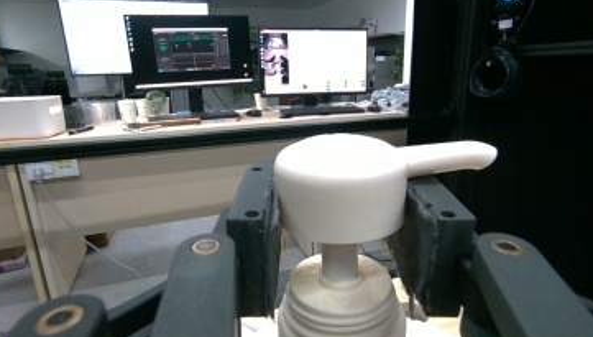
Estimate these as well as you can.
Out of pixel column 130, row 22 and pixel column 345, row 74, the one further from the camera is pixel column 345, row 74.
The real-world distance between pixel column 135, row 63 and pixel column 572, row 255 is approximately 1.90 metres.
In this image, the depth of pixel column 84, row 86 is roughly 3.86 metres.
